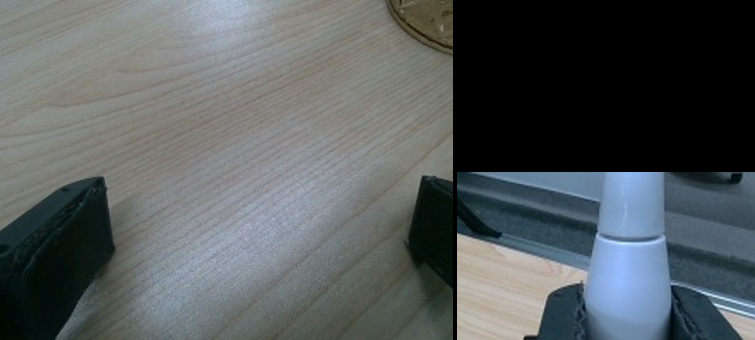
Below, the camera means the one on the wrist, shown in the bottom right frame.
Comparing how far the toothbrush near (x=627, y=299) and the spot at pixel (x=579, y=200) are from the camera, the farther is the spot at pixel (x=579, y=200).
In this image, the depth of the spot at pixel (x=654, y=289) is roughly 0.089 metres.
The range from the camera to the spot at pixel (x=558, y=188) is 1.556 metres.
The depth of the spot at pixel (x=486, y=301) is 0.420 metres.
The extra depth of the spot at pixel (x=570, y=196) over the spot at pixel (x=523, y=310) is 1.148 metres.
From the lens, the spot at pixel (x=748, y=243) is about 1.440 metres away.
